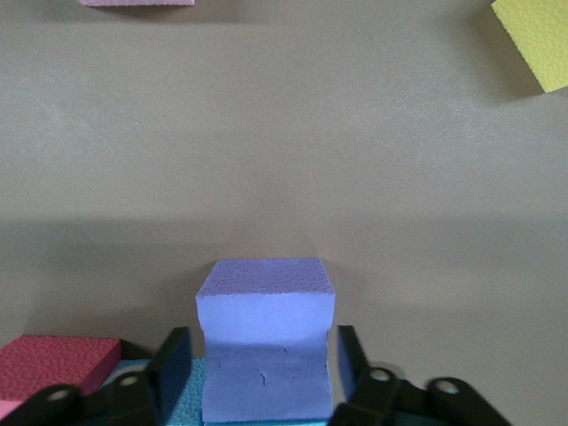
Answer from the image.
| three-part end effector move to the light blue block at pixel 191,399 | 1.5 inches left, then 1.5 inches down, then 0.4 inches forward |
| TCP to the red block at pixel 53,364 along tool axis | 0.6 inches |
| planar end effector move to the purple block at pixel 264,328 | 0.1 inches right, then 0.6 inches up |
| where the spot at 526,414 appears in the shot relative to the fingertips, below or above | below |
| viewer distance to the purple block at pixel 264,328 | 5.5 inches |
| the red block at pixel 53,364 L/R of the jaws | left |
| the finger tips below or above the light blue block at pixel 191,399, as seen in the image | above |
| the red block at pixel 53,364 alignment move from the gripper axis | 4.4 inches left, then 0.8 inches down |
